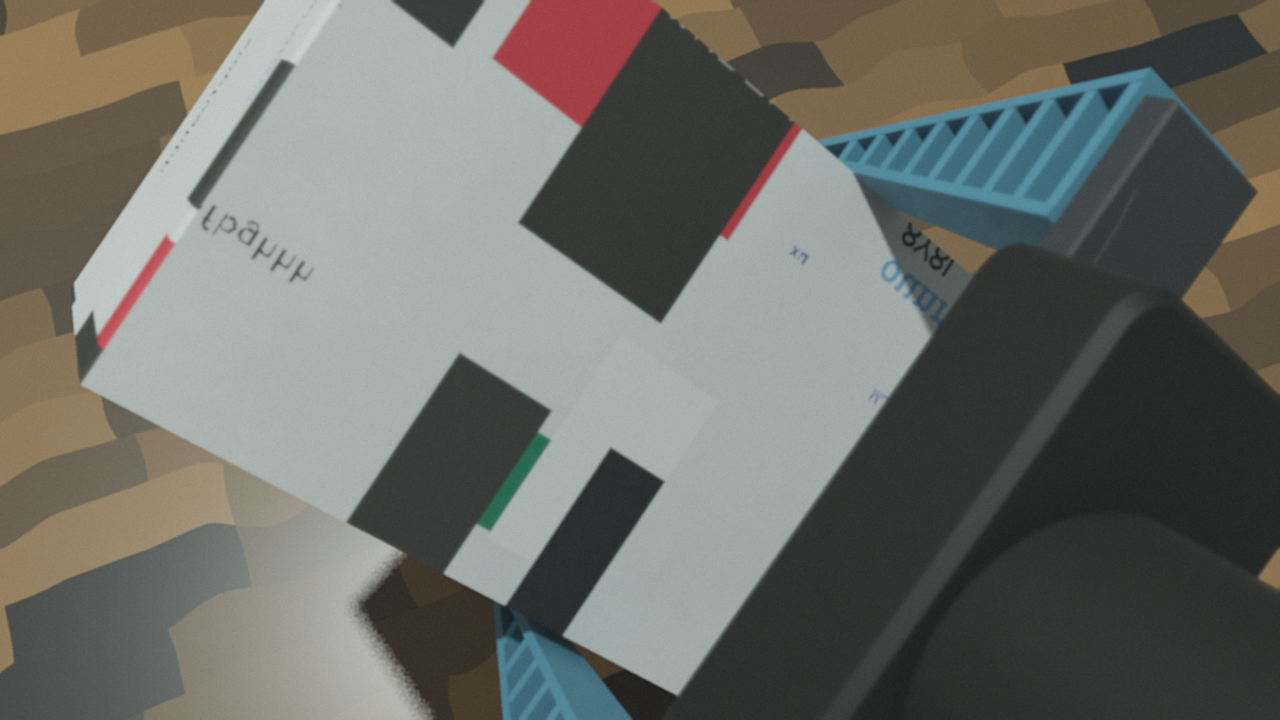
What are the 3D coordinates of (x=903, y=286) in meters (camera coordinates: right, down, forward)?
(0.045, -0.013, 0.220)

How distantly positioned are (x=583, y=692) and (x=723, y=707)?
2.33 inches

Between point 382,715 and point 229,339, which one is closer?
point 229,339

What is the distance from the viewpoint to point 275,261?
0.580 ft

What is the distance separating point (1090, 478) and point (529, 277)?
8.9 cm

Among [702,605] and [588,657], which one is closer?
[702,605]

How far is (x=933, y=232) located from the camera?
0.390 metres

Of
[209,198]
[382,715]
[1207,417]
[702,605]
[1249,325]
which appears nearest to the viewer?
[1207,417]

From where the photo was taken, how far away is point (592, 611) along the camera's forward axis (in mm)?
211

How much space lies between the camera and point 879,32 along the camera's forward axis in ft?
1.365

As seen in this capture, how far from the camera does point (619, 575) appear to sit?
0.695 feet

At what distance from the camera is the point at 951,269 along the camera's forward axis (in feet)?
0.733

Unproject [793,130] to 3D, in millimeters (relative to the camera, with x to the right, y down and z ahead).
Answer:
(24, -36, 204)

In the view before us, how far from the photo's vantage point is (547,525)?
0.669 feet

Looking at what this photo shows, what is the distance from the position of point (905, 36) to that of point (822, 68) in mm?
30

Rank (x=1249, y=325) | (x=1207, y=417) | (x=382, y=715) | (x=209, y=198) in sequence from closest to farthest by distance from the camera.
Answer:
(x=1207, y=417) → (x=209, y=198) → (x=382, y=715) → (x=1249, y=325)

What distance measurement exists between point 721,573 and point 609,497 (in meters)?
0.027

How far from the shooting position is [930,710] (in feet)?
0.415

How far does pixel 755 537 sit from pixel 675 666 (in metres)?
0.026

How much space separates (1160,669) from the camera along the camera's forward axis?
0.359 feet

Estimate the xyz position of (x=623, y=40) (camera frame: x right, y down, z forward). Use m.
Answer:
(-0.002, -0.047, 0.189)

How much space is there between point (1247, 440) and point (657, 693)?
22.3 centimetres

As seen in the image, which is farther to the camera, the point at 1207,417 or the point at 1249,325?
the point at 1249,325
